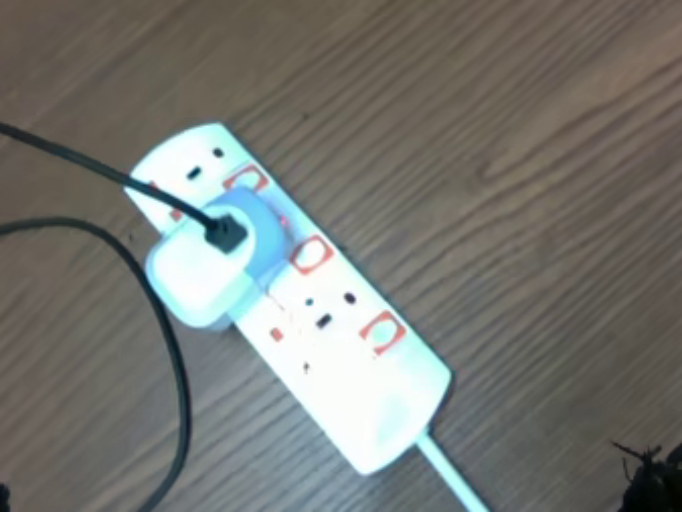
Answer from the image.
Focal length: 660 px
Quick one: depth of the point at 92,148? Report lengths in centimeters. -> 39.4 centimeters
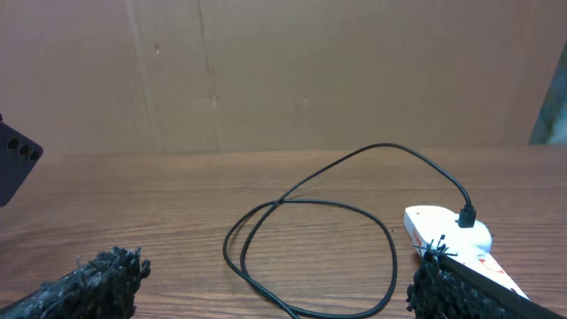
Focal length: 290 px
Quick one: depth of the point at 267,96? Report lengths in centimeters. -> 60.0 centimeters
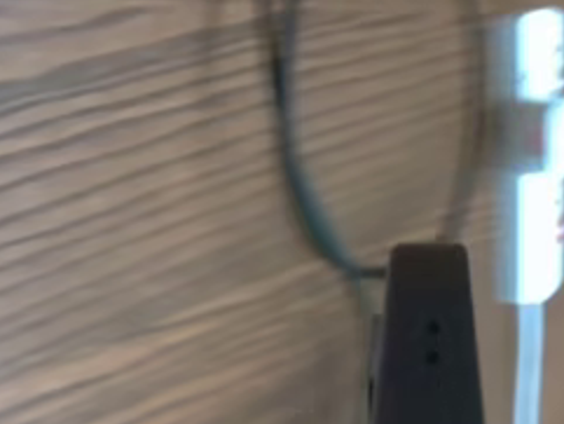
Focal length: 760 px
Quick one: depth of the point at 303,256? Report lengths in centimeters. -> 38.0 centimeters
